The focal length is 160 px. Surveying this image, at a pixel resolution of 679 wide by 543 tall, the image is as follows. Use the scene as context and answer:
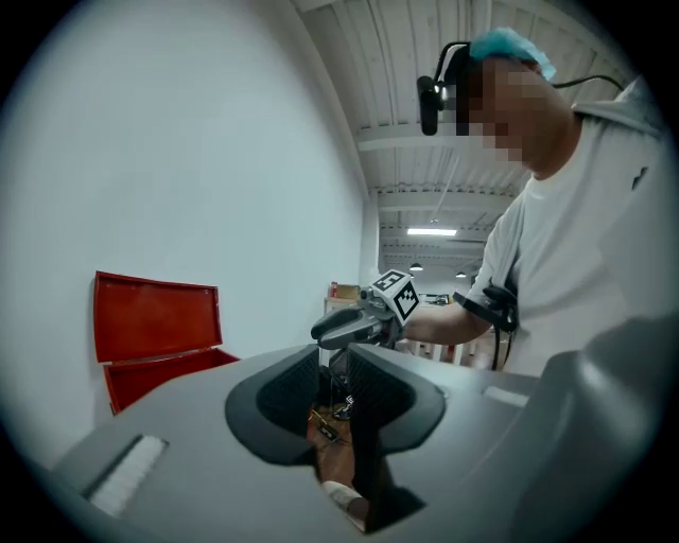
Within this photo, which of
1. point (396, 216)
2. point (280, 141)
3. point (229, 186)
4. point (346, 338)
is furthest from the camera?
point (396, 216)

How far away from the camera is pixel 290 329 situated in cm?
81.3

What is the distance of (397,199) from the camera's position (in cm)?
249.7

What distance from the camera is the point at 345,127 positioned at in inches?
46.66

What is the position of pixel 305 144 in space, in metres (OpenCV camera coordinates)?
(-0.208, -0.762, 0.809)

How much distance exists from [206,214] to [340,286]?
1.03 metres

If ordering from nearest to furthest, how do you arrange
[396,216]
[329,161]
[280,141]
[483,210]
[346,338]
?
[346,338] → [280,141] → [329,161] → [483,210] → [396,216]

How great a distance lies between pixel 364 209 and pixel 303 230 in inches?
73.57

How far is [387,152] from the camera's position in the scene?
5.440 ft

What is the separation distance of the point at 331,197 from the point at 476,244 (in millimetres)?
4345

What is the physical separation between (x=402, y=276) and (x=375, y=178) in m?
2.39

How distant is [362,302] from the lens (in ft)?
0.99

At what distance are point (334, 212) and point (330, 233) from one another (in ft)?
0.69

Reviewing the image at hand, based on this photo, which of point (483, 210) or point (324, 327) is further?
point (483, 210)

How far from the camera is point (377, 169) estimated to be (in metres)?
1.97

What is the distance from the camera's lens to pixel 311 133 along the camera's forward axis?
0.84m

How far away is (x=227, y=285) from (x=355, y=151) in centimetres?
170.3

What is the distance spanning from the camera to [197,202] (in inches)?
14.41

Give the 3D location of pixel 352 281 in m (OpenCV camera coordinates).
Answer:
(0.176, 0.146, 2.132)

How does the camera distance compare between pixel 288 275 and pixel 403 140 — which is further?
pixel 403 140

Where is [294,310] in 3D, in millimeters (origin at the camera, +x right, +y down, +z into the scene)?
(-249, 218, 850)

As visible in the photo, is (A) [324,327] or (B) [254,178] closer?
(A) [324,327]

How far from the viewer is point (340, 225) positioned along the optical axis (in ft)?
4.87
